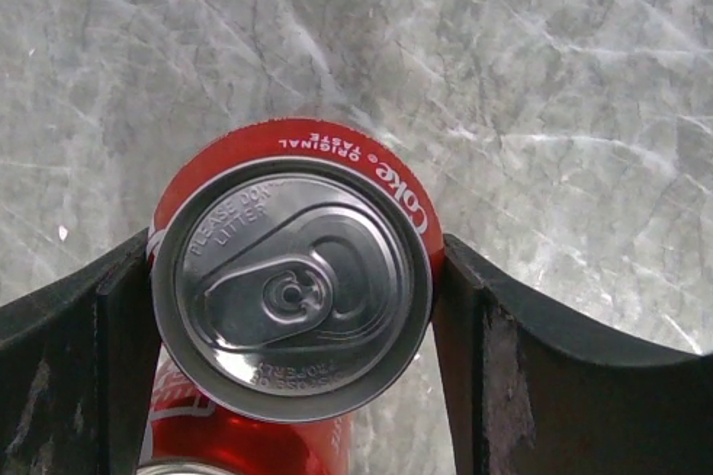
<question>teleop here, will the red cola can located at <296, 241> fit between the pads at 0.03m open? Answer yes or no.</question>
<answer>No.</answer>
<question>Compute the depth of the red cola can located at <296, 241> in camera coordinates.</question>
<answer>Approx. 0.110m.</answer>
